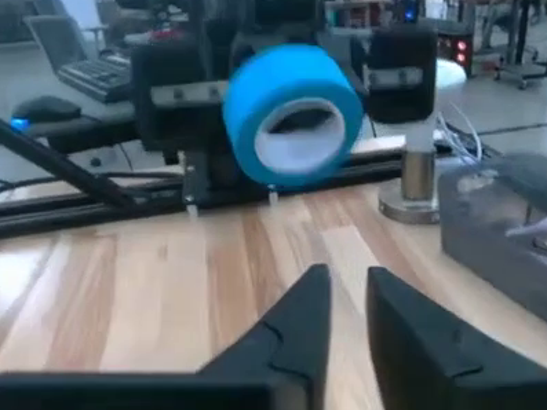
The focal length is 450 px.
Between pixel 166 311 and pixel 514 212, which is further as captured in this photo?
pixel 514 212

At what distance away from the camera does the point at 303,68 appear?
0.19 meters

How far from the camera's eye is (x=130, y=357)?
0.38 m

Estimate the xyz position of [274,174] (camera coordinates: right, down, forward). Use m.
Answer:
(0.001, -0.014, 0.202)

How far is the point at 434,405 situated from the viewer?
63 millimetres

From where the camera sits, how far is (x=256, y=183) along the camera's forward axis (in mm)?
621

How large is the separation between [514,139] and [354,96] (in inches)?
133.93

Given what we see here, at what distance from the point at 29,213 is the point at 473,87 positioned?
459.4cm

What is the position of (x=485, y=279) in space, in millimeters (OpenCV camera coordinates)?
(202, 71, 412)

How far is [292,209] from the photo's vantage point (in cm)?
59.1

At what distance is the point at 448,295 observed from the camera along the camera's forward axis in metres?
0.41

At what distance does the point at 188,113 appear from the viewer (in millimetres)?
266

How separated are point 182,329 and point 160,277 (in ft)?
0.31

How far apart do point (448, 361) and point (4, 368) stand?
0.42 metres

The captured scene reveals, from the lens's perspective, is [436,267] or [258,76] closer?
[258,76]

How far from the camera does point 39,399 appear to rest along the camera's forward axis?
37mm

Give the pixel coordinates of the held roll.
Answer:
[292,113]

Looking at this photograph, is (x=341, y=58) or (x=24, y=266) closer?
(x=341, y=58)
